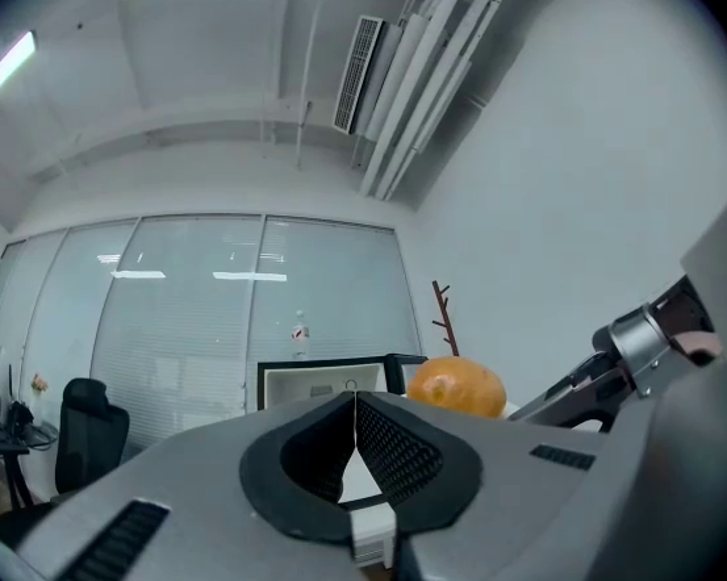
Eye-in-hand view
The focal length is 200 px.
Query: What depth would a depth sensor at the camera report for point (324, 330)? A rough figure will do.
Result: Roughly 1.1 m from the viewpoint.
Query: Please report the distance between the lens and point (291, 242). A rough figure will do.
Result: Depth: 1.3 m.
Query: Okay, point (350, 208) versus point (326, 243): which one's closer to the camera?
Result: Point (326, 243) is nearer.
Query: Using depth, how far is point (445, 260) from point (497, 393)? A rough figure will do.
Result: My estimate is 1.4 m.
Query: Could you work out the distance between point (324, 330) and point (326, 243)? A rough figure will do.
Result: approx 0.6 m
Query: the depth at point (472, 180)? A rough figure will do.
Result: Estimated at 1.1 m.
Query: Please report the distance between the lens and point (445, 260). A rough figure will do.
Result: 1.4 m.
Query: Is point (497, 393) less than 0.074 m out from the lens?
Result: nope
